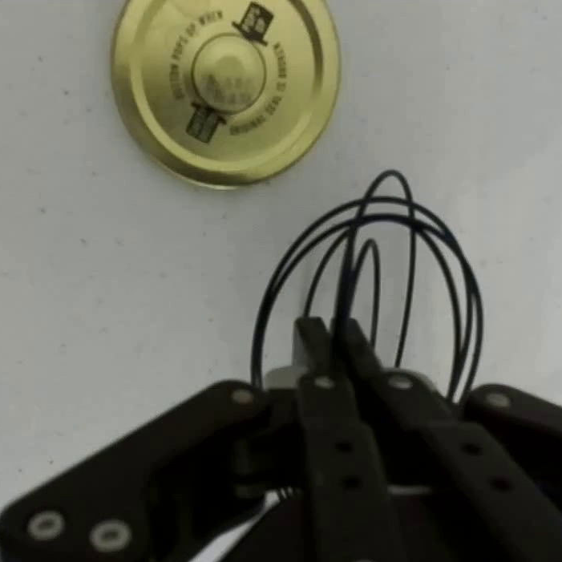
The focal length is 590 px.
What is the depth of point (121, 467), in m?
0.10
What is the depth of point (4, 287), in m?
0.18
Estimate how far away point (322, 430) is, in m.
0.10
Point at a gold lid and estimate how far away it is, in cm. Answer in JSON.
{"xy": [227, 163], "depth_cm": 17.3}
